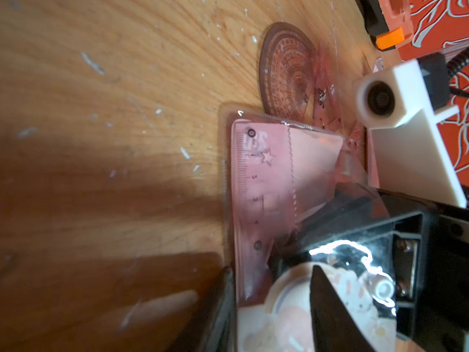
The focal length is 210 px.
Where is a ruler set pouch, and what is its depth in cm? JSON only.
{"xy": [273, 172], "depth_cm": 12.0}
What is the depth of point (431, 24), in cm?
57.9
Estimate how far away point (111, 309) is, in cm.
6.4
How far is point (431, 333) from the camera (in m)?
0.109
